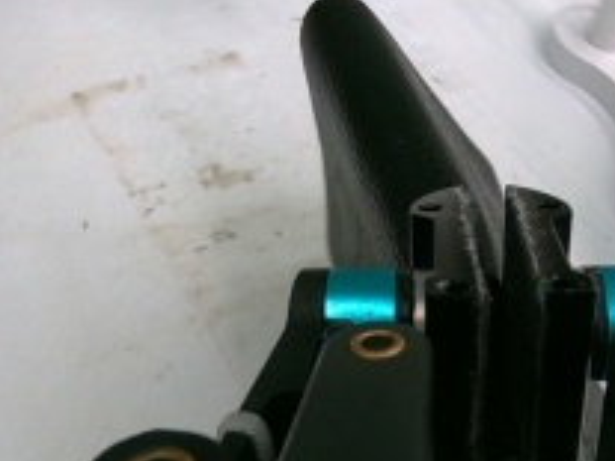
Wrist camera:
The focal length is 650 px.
In this picture, how far from the camera is the surface at <60, 373>? Tell me briefly.
=> It's about 22.2 cm away.
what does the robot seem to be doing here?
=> Probably grasping or handling a black leather-look item.
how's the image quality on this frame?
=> It's a bit soft and low-res, but the main shapes are still easy to make out.
What's the additional depth of the surface at <126, 203> compared with the spot located at <378, 114>? Tell me briefly.
=> About 10.1 cm.
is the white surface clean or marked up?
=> It's marked up, with brownish stains and smudges on the left side.
